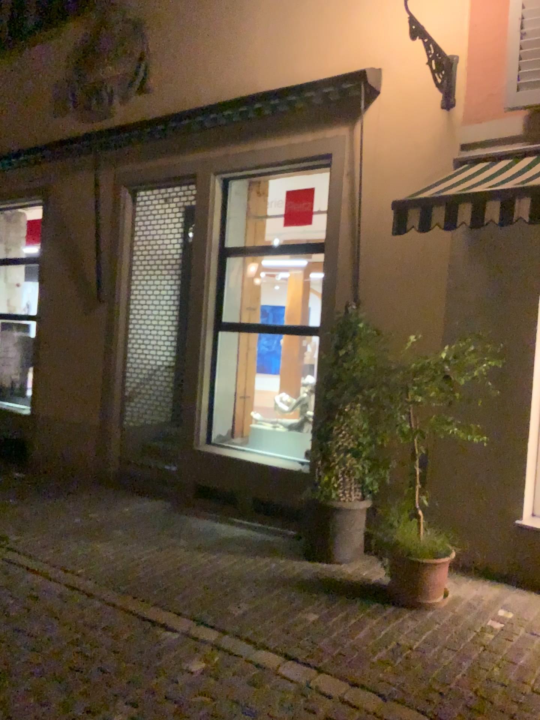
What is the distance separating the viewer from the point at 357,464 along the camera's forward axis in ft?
13.7

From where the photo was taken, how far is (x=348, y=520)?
13.9 ft

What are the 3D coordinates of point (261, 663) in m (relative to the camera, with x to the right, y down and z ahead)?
(-0.04, 1.74, 3.39)

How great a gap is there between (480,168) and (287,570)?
3.26m

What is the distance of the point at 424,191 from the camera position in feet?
13.3

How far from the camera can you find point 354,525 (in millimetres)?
4238

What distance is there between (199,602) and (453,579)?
2.02 metres

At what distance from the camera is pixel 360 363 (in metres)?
4.43

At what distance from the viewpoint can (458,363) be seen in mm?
3930

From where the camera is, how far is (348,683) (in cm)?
322

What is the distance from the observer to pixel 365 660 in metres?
3.44

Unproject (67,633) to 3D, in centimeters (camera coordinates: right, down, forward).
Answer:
(-121, 169, 364)

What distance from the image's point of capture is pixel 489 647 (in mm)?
3594

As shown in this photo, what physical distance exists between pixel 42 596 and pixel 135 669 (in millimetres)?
1219

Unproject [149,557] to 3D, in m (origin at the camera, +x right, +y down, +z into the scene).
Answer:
(-0.97, 1.65, 4.89)

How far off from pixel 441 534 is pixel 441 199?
232 centimetres
